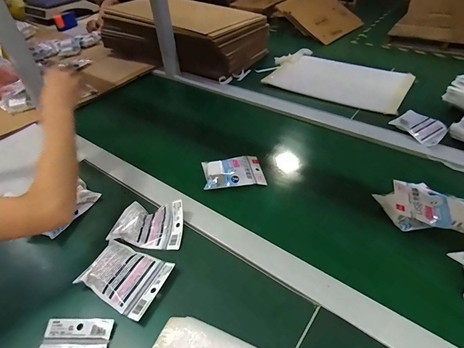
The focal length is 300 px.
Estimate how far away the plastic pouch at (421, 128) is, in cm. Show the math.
Endpoints: (400, 115), (441, 140)
Physical span ≈ 11.9 cm
Span in the image = √((441 − 400)² + (140 − 115)²) = 48 px
Distance from the camera = focal length × physical span / span in the image = 300 × 11.9 / 48 = 74.4 cm
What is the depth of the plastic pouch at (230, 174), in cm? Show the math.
Endpoints: (204, 174), (261, 169)
Physical span ≈ 13.0 cm
Span in the image = √((261 − 204)² + (174 − 169)²) = 57 px
Distance from the camera = focal length × physical span / span in the image = 300 × 13.0 / 57 = 68.4 cm
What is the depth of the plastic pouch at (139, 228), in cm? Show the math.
Endpoints: (106, 237), (182, 237)
Physical span ≈ 14.1 cm
Span in the image = 182 − 106 = 76 px
Distance from the camera = focal length × physical span / span in the image = 300 × 14.1 / 76 = 55.7 cm
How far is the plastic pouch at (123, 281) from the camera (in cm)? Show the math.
Endpoints: (97, 257), (156, 295)
Physical span ≈ 11.3 cm
Span in the image = √((156 − 97)² + (295 − 257)²) = 70 px
Distance from the camera = focal length × physical span / span in the image = 300 × 11.3 / 70 = 48.4 cm
